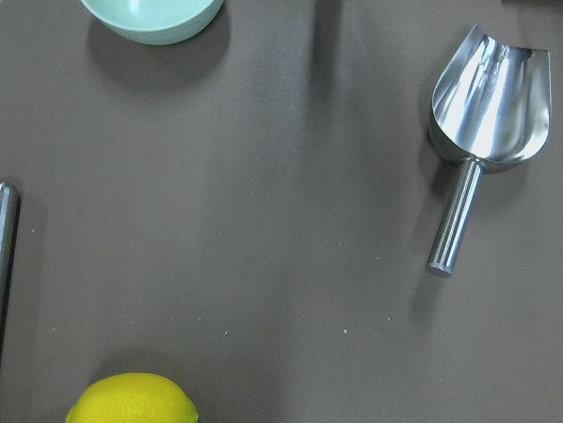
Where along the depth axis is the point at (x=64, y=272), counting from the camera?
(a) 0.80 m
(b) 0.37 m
(b) 0.37 m
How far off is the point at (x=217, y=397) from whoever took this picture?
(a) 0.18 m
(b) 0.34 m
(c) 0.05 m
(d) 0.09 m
(b) 0.34 m
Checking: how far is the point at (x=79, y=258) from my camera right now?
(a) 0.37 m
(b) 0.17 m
(a) 0.37 m
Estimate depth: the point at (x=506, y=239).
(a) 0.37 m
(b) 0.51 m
(a) 0.37 m
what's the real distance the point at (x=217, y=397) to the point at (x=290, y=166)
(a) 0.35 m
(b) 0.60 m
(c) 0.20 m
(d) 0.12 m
(c) 0.20 m
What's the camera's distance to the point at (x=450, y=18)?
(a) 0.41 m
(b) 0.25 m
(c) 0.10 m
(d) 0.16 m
(a) 0.41 m
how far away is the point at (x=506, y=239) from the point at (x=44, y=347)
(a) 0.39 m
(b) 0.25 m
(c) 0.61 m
(a) 0.39 m
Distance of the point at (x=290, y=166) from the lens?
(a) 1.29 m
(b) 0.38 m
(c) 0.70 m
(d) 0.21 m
(b) 0.38 m
